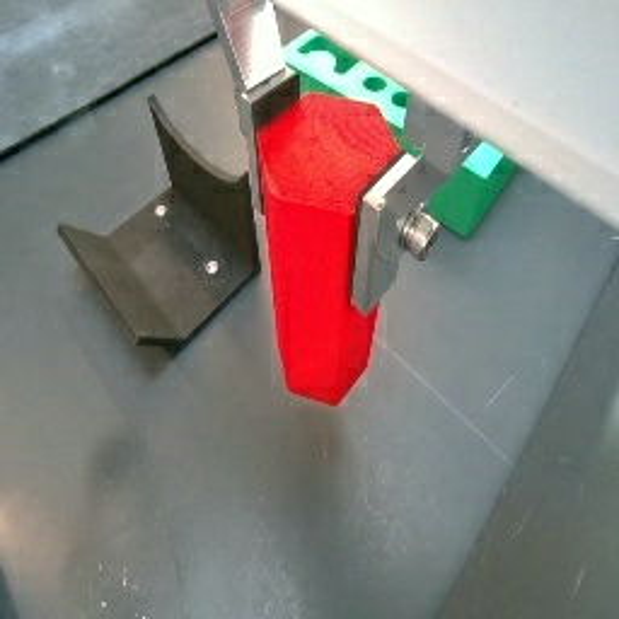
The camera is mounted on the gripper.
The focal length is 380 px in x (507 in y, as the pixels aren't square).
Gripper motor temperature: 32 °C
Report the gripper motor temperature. 32 °C
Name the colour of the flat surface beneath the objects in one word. Grey
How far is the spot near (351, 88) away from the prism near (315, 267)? Roughly 10.3 in.
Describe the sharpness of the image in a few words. Slightly soft and grainy
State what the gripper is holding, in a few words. A red hexagonal prism
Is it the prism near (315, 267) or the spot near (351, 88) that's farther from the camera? The spot near (351, 88).
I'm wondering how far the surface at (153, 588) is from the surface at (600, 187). Roughly 9.4 in.
